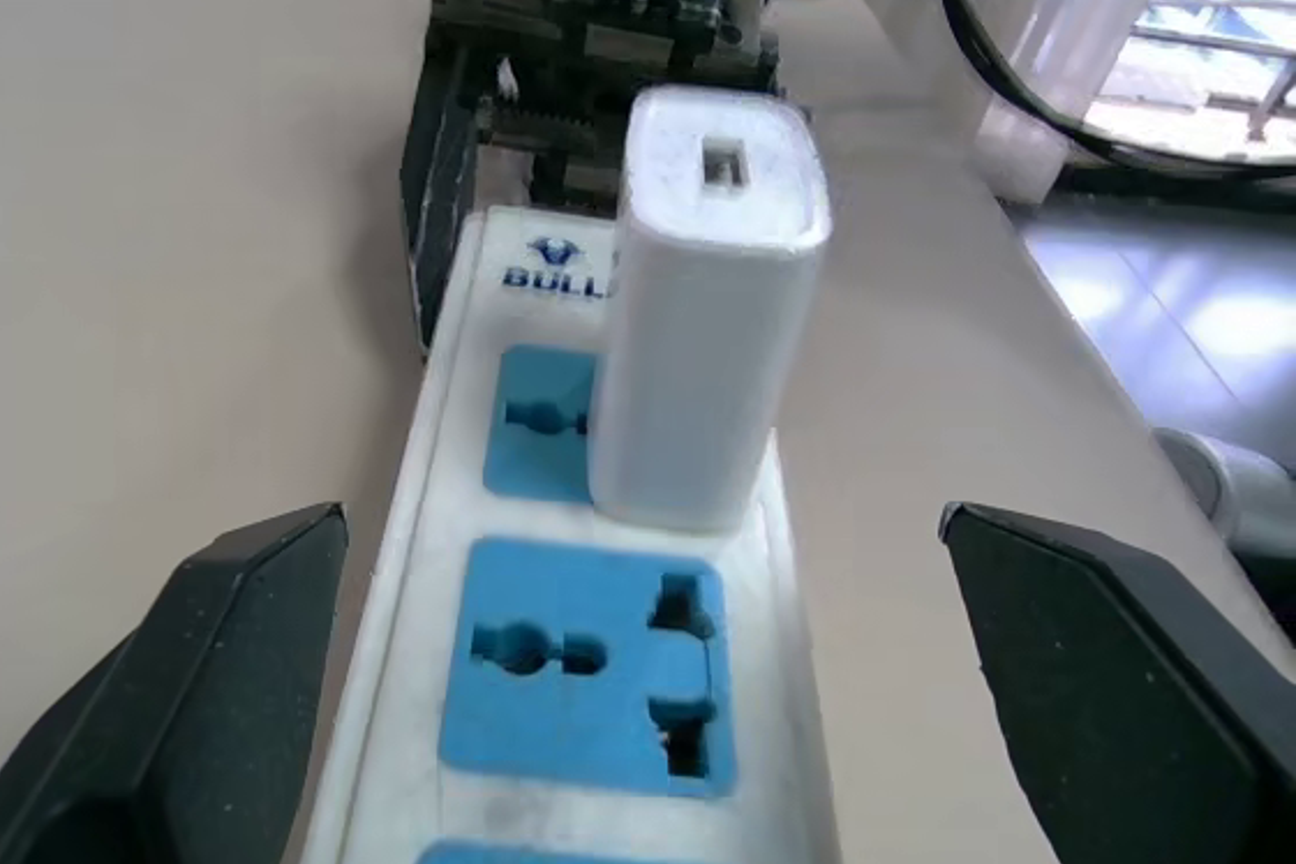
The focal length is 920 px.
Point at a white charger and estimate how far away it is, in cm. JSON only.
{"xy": [708, 303], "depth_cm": 9.9}
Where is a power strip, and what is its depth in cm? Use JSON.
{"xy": [604, 768], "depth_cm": 10.1}
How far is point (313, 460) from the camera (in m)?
0.172
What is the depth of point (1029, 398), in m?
0.214
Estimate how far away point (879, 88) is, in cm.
32.8
